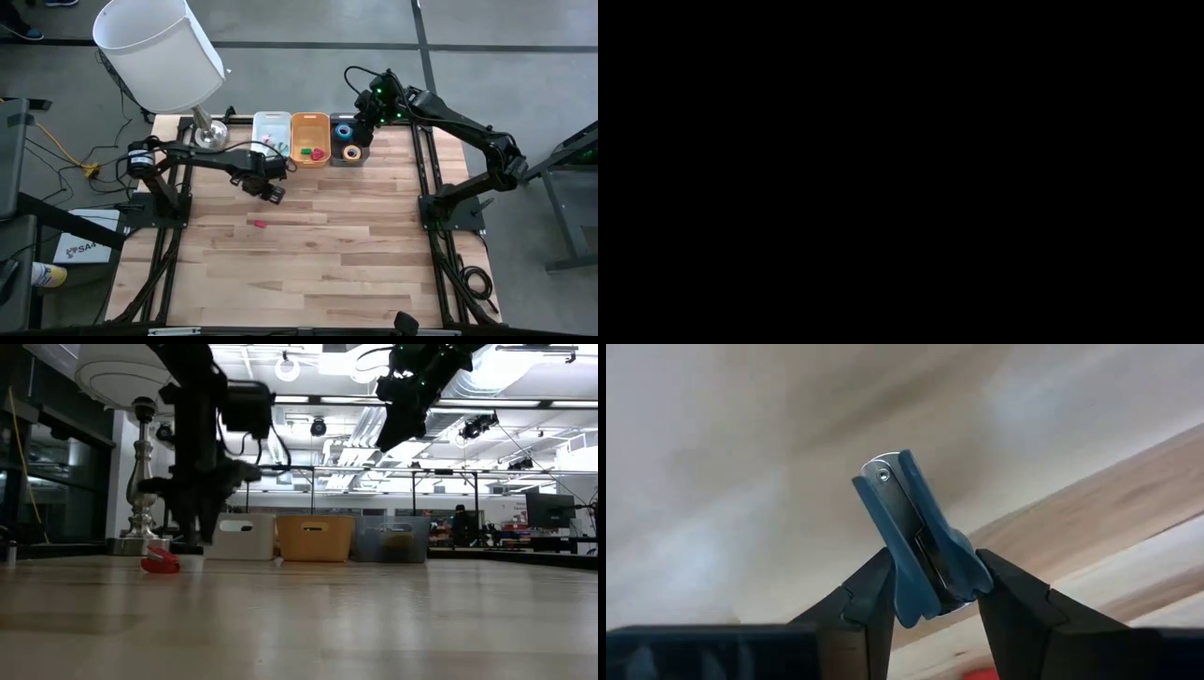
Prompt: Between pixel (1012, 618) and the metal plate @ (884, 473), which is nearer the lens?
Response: pixel (1012, 618)

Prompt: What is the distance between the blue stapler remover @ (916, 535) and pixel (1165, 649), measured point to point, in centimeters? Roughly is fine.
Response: 7

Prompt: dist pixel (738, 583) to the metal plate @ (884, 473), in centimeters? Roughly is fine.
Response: 10

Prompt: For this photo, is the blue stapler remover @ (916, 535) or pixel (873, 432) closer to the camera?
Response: blue stapler remover @ (916, 535)

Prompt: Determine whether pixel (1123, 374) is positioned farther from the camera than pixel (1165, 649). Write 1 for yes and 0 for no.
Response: 1

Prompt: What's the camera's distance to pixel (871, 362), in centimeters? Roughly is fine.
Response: 12

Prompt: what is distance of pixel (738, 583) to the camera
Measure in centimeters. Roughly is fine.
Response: 14

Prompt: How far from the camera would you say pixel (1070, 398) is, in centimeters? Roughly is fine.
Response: 12

